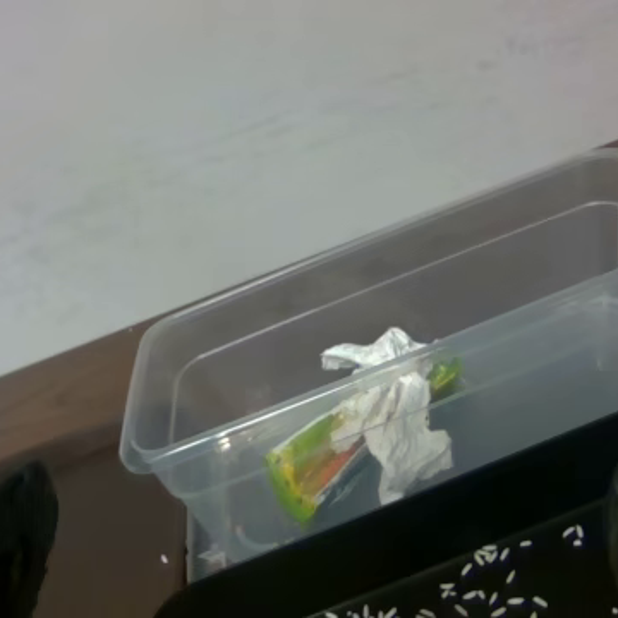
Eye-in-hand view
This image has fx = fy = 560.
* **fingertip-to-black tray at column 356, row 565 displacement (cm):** right by 1, down by 15, forward by 11
